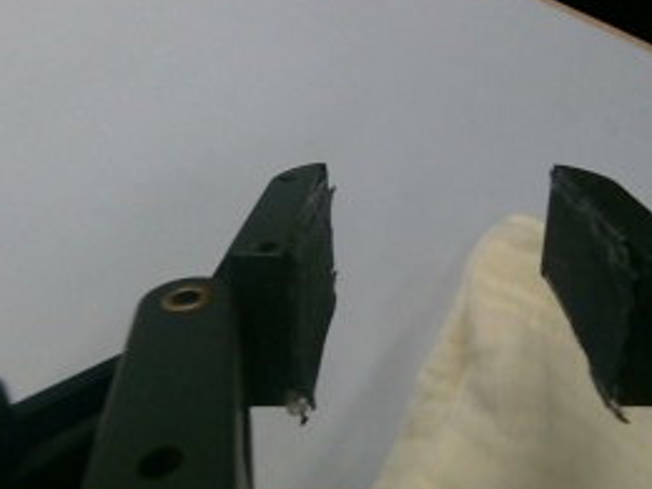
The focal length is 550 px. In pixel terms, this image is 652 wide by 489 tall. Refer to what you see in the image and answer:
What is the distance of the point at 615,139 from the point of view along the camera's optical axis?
206 mm

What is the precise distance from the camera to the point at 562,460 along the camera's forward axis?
139mm

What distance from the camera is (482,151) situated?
0.667ft

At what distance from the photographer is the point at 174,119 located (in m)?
0.217

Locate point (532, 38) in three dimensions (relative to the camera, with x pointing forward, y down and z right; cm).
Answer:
(24.5, -9.8, 9.9)

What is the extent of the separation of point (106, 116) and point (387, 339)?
0.457 feet

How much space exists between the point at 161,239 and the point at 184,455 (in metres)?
0.137

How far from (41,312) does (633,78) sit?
0.247 m

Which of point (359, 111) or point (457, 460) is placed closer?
point (457, 460)

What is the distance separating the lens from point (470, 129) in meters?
0.210

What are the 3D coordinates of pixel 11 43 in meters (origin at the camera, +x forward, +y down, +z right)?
(0.246, -0.085, -0.131)

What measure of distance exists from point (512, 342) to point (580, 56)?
154 millimetres

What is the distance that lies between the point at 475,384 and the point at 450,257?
0.044 metres

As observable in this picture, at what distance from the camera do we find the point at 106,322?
16.9 centimetres

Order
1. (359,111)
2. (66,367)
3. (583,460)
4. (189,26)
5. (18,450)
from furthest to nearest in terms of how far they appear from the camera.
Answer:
(189,26) → (359,111) → (66,367) → (583,460) → (18,450)

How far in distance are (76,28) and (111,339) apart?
156 mm

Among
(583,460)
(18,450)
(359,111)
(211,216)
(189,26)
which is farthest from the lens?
(189,26)

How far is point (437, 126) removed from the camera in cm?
21.1

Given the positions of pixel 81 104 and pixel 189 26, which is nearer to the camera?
pixel 81 104

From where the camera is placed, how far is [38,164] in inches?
8.10

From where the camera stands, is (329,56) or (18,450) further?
(329,56)

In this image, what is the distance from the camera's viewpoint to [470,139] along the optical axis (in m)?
0.207

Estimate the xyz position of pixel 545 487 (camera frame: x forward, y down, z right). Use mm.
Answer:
(136, 63, 57)
